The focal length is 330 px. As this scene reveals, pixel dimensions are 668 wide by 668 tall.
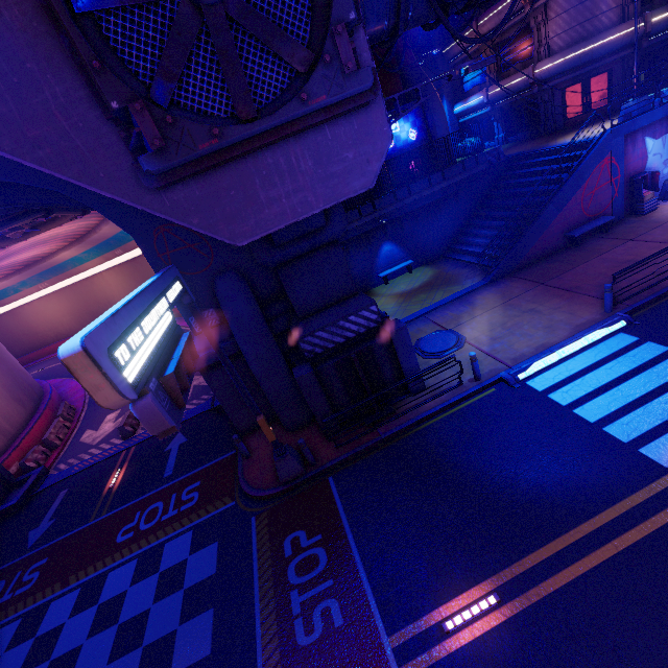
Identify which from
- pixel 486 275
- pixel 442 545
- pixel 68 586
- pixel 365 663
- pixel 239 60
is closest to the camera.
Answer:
pixel 239 60

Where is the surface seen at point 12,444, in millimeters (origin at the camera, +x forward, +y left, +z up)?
(19109, 18423, -6300)

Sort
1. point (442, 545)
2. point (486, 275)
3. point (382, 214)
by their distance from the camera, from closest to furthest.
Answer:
point (442, 545), point (486, 275), point (382, 214)

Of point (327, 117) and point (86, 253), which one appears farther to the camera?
point (86, 253)

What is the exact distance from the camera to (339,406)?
1152cm

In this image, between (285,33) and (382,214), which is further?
(382,214)

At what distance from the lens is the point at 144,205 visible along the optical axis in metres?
6.21

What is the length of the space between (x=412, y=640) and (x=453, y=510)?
107 inches

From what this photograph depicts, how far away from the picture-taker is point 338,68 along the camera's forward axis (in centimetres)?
545

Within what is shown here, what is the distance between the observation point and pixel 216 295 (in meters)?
11.7

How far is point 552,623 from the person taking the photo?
5805 mm

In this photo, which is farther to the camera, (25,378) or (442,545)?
(25,378)

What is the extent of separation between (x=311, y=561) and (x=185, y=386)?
600 centimetres

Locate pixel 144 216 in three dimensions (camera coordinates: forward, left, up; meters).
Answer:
(10.59, 6.00, 3.72)

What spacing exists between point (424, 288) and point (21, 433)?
25548 millimetres

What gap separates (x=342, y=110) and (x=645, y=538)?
972 cm

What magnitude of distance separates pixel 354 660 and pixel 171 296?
794 centimetres

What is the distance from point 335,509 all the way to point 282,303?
7119 mm

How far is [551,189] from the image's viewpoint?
54.5 ft

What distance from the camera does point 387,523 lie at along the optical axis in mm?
8438

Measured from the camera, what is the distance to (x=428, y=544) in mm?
7660

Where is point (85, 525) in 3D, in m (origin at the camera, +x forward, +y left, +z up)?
(12.73, 9.49, -7.30)

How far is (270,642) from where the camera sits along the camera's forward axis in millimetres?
7125
